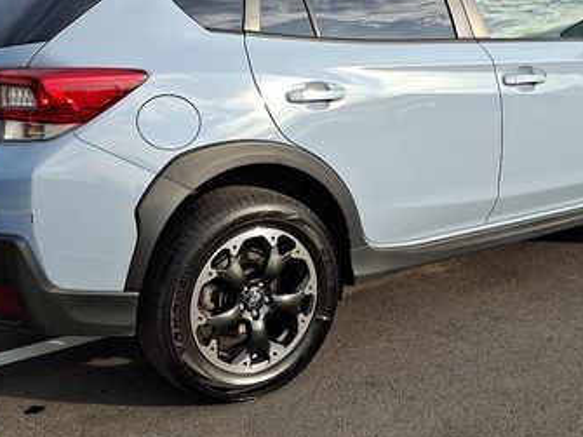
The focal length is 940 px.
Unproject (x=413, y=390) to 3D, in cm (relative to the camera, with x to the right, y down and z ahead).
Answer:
(45, 63, 351)

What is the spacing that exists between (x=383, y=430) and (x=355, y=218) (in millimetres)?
794

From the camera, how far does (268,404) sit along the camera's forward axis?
3.47m

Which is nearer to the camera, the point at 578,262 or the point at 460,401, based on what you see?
the point at 460,401

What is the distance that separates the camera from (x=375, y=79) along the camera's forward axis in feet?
11.5

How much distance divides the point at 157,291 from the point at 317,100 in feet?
2.89

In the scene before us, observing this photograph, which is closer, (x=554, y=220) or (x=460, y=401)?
(x=460, y=401)

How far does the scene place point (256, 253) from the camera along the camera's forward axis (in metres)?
3.40

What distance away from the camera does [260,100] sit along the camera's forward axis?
3.25m

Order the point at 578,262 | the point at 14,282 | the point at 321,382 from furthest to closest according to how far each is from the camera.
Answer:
the point at 578,262
the point at 321,382
the point at 14,282

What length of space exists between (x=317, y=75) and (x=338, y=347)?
1.18m

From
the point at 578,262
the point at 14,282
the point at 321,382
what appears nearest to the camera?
the point at 14,282

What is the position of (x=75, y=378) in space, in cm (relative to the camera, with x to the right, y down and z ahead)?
(-84, 62, 371)

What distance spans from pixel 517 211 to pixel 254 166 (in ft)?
4.46

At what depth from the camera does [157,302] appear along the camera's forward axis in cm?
319

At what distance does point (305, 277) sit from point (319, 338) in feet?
0.85

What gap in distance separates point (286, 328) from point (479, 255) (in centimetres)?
176

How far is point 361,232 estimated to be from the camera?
361 cm

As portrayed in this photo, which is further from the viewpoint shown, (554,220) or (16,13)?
(554,220)

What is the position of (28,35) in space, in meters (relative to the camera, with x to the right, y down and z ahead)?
(-0.88, -0.61, 3.14)

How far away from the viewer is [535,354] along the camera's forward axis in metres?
3.78

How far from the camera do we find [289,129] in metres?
3.32

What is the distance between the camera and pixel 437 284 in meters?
4.58
